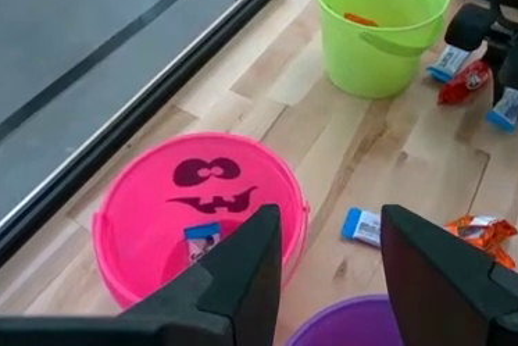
[request] If the pink cup at (202,179) were in the middle of the frame, which direction, right or left, would the camera turn to put the purple cup at (347,339) there instead?
[reply] Right.
[request] If the arm picks up the purple cup at (347,339) and sets it down on the pink cup at (202,179), is its sideways motion in the image rightward?
[reply] No.
